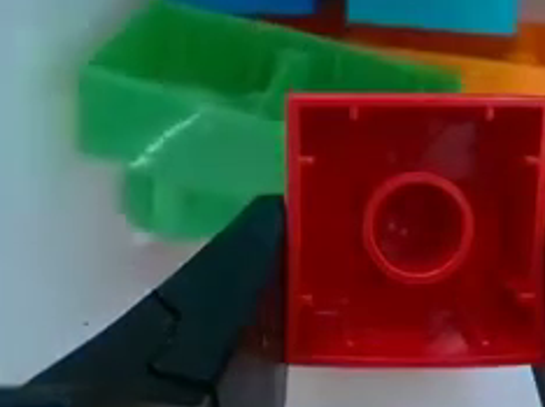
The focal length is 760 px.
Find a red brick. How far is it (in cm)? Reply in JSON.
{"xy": [415, 229], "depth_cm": 9.3}
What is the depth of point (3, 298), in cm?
13.8
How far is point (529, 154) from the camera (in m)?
0.092
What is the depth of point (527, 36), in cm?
16.0
